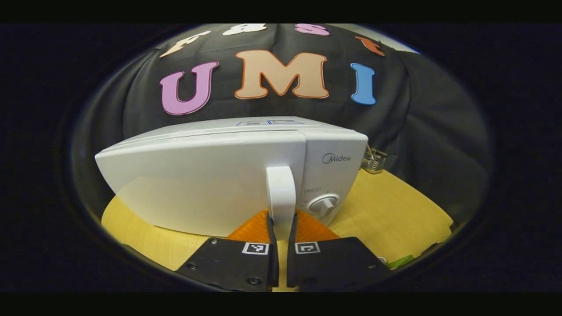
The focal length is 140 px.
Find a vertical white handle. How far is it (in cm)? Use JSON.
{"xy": [281, 193], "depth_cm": 11.6}
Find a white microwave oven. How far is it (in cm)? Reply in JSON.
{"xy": [210, 175], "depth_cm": 13.1}
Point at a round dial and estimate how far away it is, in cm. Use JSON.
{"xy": [324, 204], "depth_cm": 16.6}
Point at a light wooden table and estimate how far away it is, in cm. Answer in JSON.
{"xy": [395, 206], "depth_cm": 29.5}
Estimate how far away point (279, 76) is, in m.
0.43
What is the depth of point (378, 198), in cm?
34.3
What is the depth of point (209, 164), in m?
0.12
